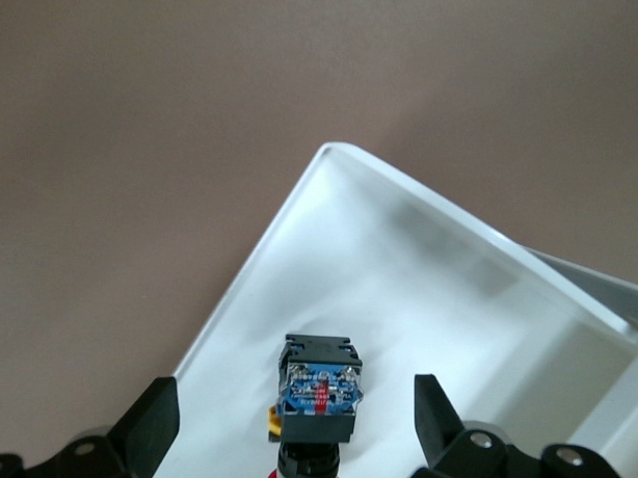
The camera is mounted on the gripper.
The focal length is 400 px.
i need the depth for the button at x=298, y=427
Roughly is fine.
168 mm
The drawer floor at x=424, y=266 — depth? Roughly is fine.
201 mm
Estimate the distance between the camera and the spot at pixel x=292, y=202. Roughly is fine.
186 mm
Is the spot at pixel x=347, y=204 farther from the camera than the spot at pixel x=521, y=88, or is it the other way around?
The spot at pixel x=521, y=88
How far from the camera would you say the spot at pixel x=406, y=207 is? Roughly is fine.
191 mm
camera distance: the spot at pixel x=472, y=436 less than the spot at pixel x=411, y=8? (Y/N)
Y
